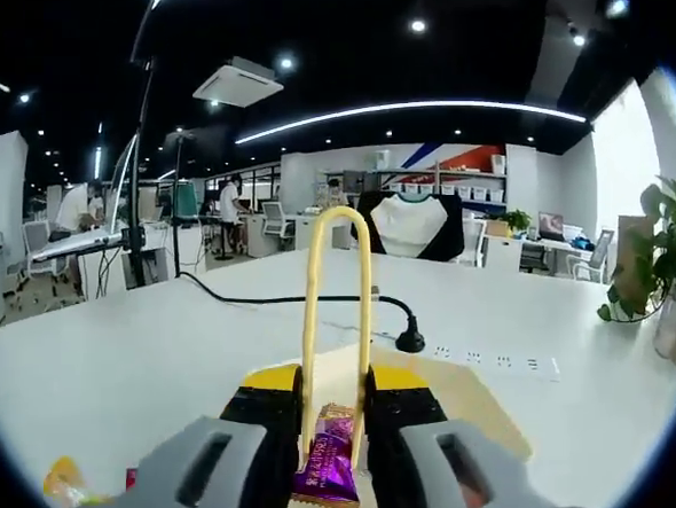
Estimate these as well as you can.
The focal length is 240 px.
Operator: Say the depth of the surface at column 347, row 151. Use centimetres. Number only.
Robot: 521.8
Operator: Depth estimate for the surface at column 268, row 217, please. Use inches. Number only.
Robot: 144.6
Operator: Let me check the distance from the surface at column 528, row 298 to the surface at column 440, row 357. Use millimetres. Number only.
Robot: 357
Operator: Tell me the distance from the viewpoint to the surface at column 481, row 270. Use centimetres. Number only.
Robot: 68.8
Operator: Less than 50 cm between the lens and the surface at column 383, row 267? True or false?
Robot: false
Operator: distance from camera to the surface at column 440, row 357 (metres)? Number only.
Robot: 0.248
